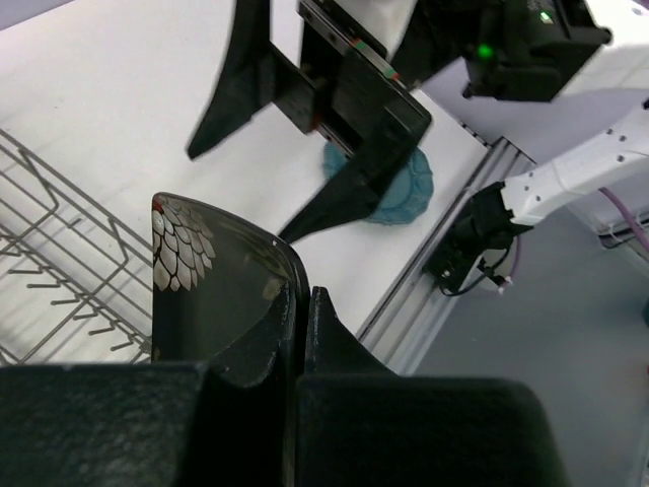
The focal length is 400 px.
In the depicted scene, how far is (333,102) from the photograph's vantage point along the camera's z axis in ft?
0.813

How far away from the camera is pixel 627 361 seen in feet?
2.343

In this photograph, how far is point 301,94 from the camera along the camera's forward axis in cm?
26.6

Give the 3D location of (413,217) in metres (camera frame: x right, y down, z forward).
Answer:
(0.151, -0.048, 0.666)

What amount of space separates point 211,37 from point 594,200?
0.812 m

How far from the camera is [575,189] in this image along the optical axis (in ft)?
1.579

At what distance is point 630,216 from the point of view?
750 mm

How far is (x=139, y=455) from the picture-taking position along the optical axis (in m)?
0.029

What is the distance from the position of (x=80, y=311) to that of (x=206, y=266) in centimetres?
38.4

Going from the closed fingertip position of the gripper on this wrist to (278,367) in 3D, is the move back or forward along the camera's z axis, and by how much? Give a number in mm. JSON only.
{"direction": "back", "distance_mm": 74}

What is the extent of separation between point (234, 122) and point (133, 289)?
0.329 m

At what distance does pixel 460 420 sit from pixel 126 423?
0.086 ft

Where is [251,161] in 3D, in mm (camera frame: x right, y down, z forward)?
(-114, -135, 636)

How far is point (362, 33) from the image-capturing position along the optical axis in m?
0.210

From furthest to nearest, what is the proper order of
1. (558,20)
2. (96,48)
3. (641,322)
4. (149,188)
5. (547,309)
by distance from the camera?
(641,322)
(547,309)
(96,48)
(149,188)
(558,20)

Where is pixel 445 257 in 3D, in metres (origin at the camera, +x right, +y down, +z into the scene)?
(0.203, 0.018, 0.658)

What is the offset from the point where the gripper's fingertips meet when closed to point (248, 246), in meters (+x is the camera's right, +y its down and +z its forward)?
(-0.026, -0.018, 0.021)

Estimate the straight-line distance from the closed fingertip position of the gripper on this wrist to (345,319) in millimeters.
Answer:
446

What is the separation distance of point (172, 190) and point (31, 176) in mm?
179

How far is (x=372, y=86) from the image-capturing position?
0.212 m

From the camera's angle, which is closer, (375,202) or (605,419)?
(375,202)

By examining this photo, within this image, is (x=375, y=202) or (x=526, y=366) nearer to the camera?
(x=375, y=202)

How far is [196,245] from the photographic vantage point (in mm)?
192

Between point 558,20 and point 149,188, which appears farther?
point 149,188

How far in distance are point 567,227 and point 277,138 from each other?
1.973ft

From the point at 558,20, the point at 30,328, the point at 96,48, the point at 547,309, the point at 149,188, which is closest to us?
the point at 558,20

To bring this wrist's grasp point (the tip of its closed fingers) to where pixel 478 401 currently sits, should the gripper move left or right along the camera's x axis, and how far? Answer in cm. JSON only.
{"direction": "right", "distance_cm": 1.8}
